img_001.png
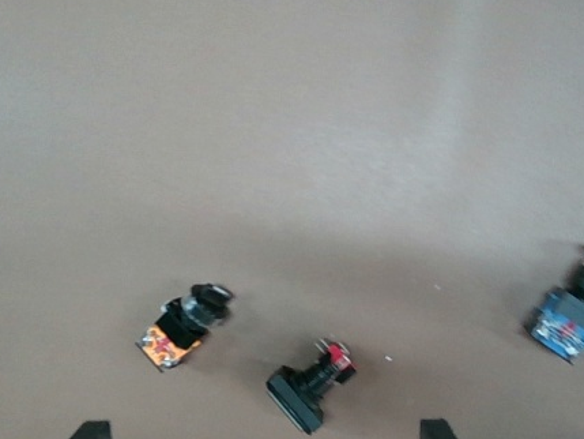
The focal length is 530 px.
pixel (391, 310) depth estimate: 16 in
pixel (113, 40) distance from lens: 17 in
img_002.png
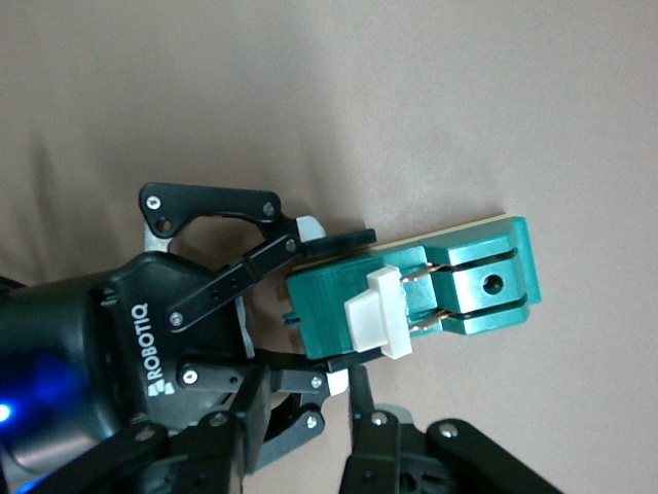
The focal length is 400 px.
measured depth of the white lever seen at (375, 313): 7 in
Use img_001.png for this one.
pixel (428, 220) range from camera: 15 in
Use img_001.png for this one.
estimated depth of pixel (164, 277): 17 in
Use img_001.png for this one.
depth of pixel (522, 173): 15 in
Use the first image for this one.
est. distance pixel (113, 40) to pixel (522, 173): 13 in
